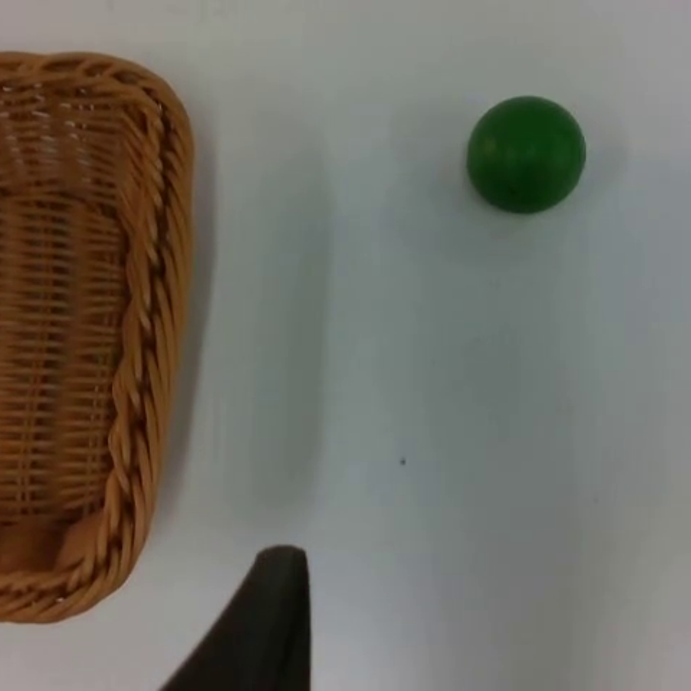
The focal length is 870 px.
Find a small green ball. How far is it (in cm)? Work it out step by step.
Location: (526, 153)
Edge pixels: (507, 210), (545, 98)
Apparent size = sqrt((545 - 507)^2 + (210 - 98)^2) = 118 px
Actual size: about 4.3 cm
Distance = focal length * actual size / apparent size = 870 * 4.3 / 118 = 31.7 cm
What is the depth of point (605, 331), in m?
0.347
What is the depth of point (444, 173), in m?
0.364
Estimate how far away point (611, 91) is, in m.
0.369
